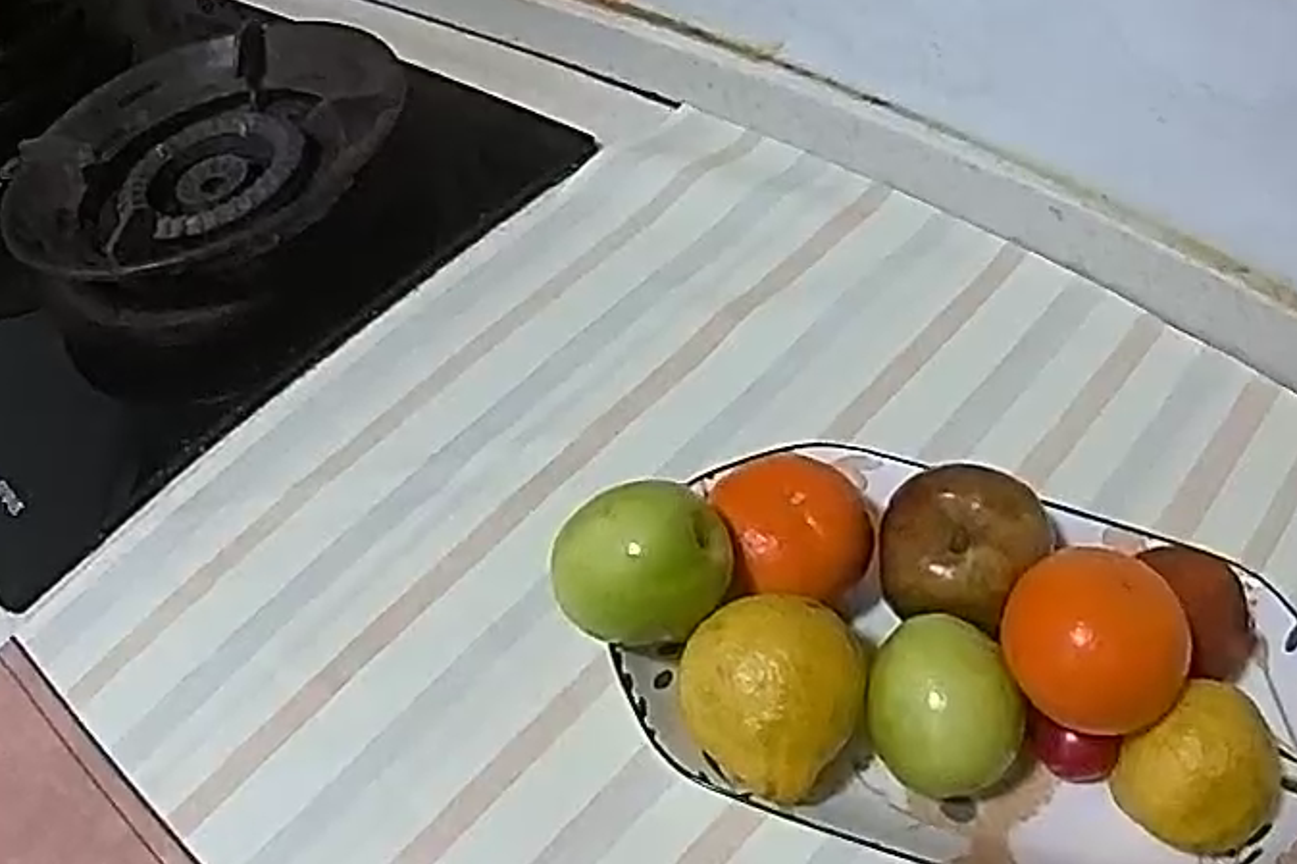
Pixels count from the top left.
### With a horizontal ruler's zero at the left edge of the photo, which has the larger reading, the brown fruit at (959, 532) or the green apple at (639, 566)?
the brown fruit

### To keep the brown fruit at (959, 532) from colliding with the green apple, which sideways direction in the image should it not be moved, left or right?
left

